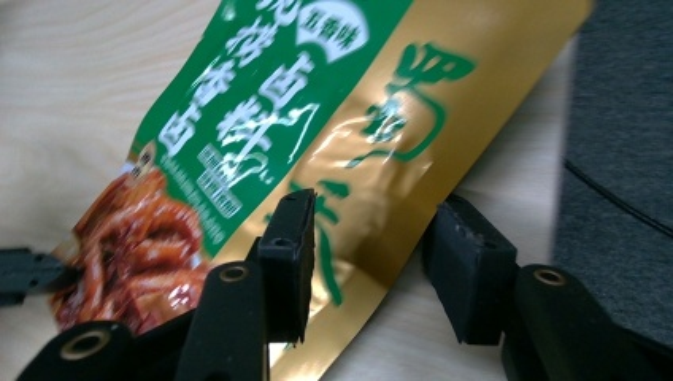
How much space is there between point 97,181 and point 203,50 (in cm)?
10.2

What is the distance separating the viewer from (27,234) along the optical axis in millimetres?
219

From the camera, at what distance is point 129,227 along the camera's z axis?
15.7 cm

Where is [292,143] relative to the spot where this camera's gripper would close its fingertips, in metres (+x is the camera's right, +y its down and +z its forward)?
(-0.025, -0.027, 0.019)

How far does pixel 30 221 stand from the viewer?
22.2 centimetres

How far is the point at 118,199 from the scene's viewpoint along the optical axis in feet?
0.552

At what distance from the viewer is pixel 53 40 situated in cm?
28.4

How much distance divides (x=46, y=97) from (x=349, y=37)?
260mm

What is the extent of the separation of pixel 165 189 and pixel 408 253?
0.360 ft

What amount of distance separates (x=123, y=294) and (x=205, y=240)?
0.048 meters

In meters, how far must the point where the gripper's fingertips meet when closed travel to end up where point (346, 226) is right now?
0.007

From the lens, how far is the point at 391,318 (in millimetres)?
107

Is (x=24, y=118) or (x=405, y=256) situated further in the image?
(x=24, y=118)

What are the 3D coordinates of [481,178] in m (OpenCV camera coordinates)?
(0.046, -0.004, 0.108)

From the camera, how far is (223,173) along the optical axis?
0.140m

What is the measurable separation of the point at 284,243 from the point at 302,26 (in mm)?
110

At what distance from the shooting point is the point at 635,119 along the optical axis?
74.1 cm

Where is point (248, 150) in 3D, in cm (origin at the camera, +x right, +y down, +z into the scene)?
(-3.5, -1.7, 13.9)

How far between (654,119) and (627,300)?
0.386 metres

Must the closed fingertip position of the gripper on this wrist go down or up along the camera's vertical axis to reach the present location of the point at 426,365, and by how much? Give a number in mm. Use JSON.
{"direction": "down", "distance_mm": 42}

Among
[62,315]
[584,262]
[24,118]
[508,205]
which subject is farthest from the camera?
[584,262]

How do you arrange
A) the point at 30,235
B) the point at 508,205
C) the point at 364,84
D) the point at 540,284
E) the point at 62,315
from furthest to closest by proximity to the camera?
the point at 30,235, the point at 62,315, the point at 364,84, the point at 508,205, the point at 540,284

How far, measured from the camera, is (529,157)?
0.339 feet

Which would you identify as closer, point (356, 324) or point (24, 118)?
point (356, 324)

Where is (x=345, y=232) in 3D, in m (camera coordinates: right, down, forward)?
(0.003, 0.014, 0.115)

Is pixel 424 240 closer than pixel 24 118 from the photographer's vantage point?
Yes

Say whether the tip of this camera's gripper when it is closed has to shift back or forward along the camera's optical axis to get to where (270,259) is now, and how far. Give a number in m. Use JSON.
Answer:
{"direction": "back", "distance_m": 0.041}
